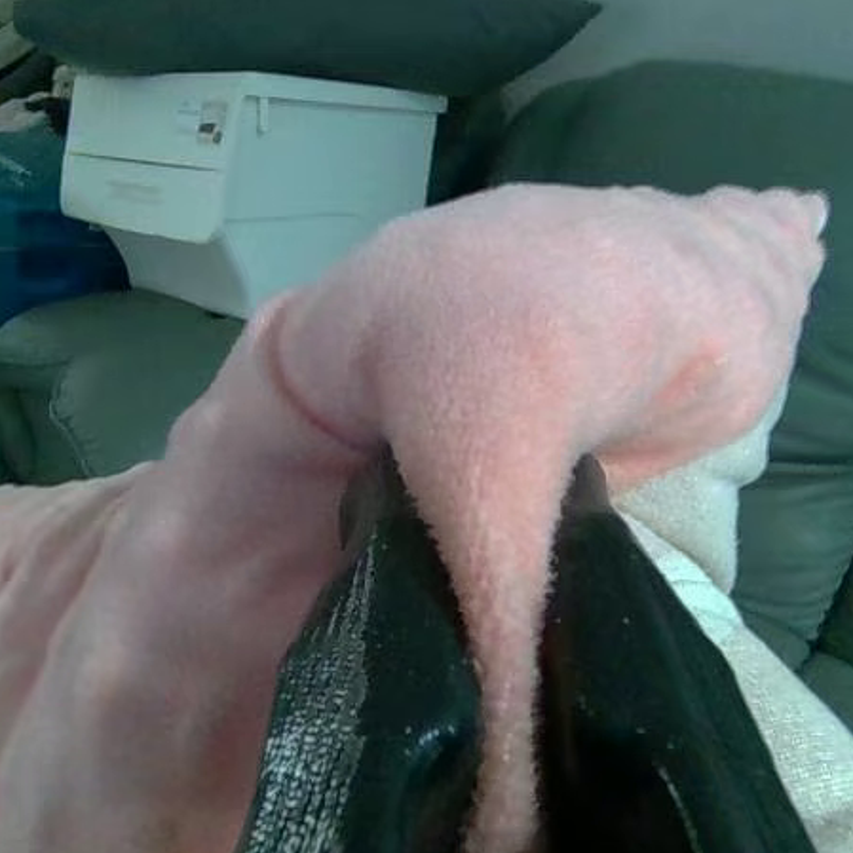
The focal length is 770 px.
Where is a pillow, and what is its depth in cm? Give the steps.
Location: (415, 31)
Edges: (18, 6), (566, 42)
Span in the image = sqrt((566 - 18)^2 + (42 - 6)^2) = 549 px
Actual span: about 65.5 cm
Distance = focal length * actual span / span in the image = 770 * 65.5 / 549 = 91.9 cm
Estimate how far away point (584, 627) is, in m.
0.060
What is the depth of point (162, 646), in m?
0.113
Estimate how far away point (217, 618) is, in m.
0.111
